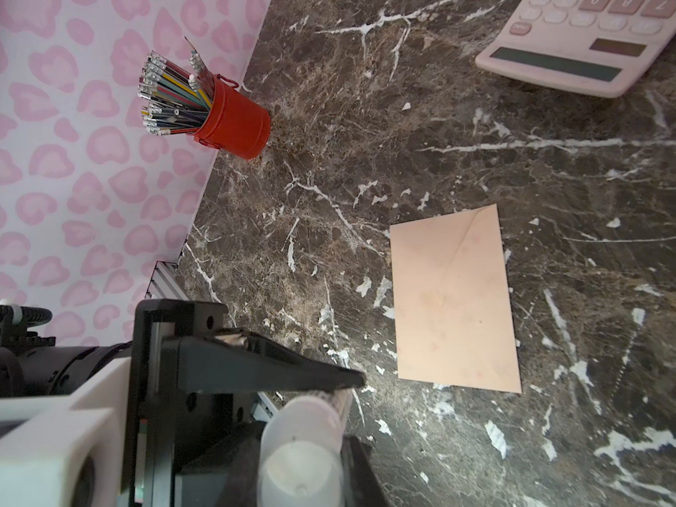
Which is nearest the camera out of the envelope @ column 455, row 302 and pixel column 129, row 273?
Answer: The envelope @ column 455, row 302
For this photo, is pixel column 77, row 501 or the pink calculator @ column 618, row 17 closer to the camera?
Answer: Pixel column 77, row 501
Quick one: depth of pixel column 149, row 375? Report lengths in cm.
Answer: 14.0 cm
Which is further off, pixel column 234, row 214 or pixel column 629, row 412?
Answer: Pixel column 234, row 214
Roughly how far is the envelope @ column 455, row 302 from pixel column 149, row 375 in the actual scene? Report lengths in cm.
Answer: 28.7 cm
